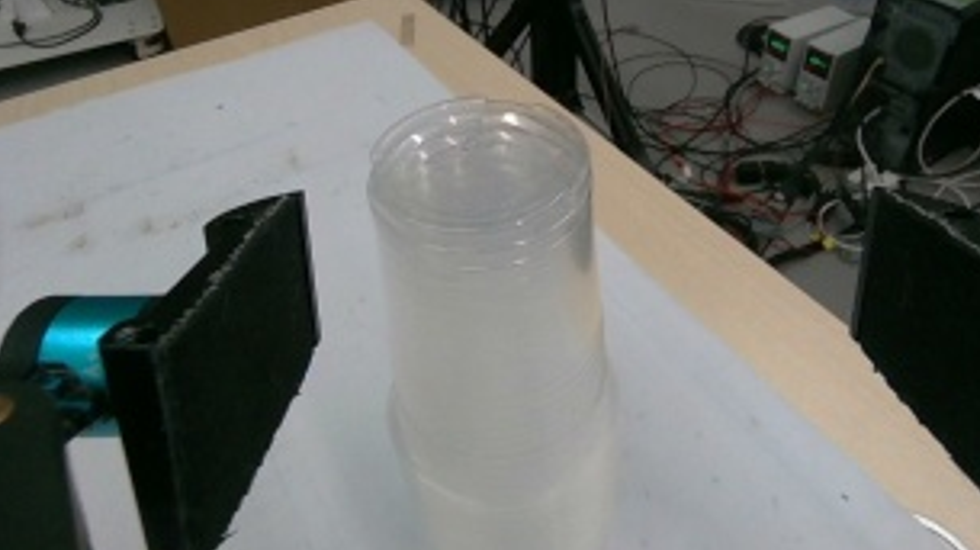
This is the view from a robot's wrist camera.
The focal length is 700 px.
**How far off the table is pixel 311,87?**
Approximately 0.0 cm

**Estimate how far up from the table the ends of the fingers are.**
Approximately 19.7 cm

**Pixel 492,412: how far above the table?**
Approximately 12.7 cm

